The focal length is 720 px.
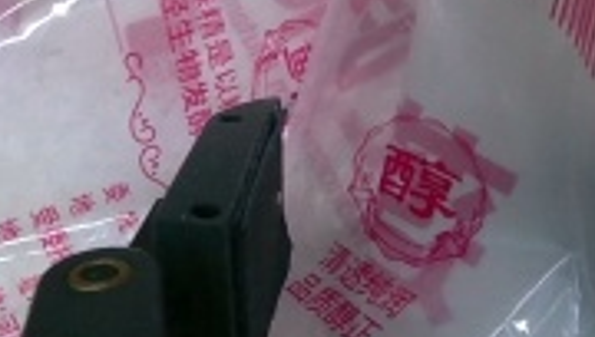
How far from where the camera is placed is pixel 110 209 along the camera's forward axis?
12.3 cm

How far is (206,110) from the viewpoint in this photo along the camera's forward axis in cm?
12.7

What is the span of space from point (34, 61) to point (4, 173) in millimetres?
22

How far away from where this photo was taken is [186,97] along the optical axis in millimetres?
129

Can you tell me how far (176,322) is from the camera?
0.08 metres

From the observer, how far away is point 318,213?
0.10 metres

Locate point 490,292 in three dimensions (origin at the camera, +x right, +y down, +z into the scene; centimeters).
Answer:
(2.4, 1.6, 8.8)

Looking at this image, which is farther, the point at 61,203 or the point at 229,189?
the point at 61,203

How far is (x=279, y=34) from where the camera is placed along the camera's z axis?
129mm

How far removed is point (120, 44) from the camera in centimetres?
13.6

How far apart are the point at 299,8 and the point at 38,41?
0.05 m

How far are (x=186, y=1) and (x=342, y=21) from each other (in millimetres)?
39

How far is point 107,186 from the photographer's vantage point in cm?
12.5

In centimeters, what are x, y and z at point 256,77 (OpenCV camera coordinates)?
(-0.7, -1.6, 12.5)

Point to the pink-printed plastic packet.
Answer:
(451, 77)
